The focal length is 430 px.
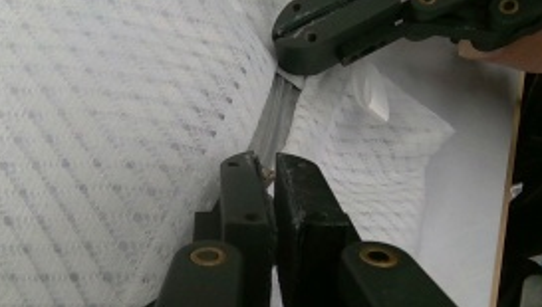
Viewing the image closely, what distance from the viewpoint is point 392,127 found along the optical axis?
7.47 inches

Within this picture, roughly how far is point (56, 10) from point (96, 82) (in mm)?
23

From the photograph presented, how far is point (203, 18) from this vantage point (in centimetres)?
15.1

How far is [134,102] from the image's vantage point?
0.126 meters

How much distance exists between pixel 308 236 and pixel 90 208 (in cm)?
6.3

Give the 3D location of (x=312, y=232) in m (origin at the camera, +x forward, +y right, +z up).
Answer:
(0.078, 0.007, -0.014)

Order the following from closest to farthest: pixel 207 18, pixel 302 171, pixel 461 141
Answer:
pixel 302 171 < pixel 207 18 < pixel 461 141

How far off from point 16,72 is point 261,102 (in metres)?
0.079

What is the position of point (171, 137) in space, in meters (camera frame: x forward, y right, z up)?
(0.130, -0.031, 0.005)

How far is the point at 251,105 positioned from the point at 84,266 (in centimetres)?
7.7

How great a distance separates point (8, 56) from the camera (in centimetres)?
10.9

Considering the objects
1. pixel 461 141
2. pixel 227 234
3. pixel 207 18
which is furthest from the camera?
pixel 461 141

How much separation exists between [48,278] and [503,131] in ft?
0.804

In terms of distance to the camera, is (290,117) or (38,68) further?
(290,117)

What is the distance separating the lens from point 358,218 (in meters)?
0.167

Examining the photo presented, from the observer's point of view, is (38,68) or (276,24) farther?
(276,24)

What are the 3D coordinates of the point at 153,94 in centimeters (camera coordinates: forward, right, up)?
(13.1, -3.6, 1.8)

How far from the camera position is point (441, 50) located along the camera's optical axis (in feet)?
0.788

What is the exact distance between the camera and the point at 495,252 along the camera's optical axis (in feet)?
0.720

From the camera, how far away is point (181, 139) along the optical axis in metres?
0.132

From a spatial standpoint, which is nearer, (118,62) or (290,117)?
(118,62)

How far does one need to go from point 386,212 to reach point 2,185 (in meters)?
0.137

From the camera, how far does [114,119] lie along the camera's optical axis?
0.396 ft
